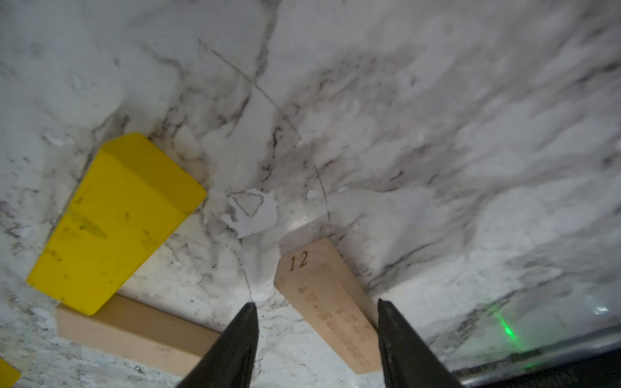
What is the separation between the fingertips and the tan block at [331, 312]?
1.1 cm
